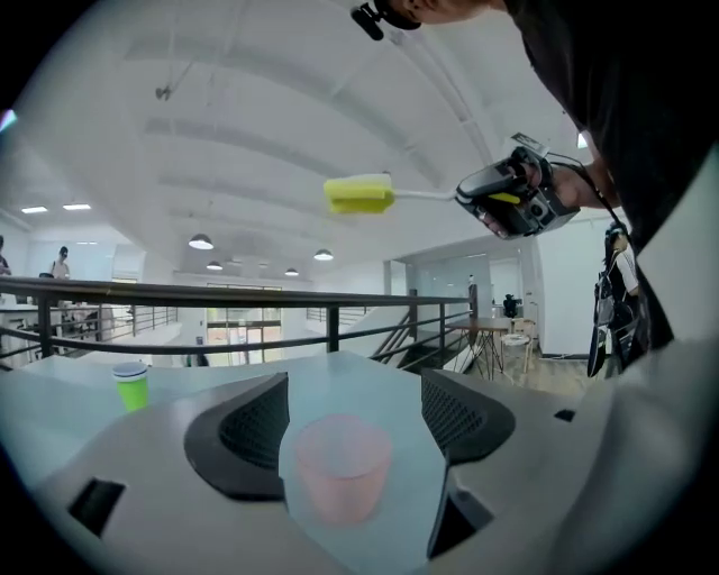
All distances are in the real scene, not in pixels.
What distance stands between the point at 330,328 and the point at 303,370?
1.158 feet

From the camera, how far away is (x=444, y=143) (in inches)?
88.72

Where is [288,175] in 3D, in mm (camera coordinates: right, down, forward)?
(-1540, -2498, 3197)

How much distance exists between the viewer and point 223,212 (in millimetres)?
3898

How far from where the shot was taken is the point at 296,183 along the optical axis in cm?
346.6

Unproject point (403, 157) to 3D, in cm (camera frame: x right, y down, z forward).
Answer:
(83.1, -237.4, 257.6)

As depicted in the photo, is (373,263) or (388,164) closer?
(388,164)

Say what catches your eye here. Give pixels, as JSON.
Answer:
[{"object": "pink cup", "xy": [337, 466]}]

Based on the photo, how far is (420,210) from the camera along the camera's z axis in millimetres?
3825

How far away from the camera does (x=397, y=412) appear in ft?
0.956

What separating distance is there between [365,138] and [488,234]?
9.359 feet

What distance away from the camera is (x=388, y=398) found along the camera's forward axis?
13.73 inches

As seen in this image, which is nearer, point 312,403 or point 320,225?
point 312,403

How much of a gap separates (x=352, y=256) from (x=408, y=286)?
87.10 inches

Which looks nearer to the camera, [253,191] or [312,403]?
[312,403]

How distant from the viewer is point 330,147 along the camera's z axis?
2.626 meters

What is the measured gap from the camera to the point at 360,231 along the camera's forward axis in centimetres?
547.0

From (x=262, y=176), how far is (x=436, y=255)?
513.8 cm
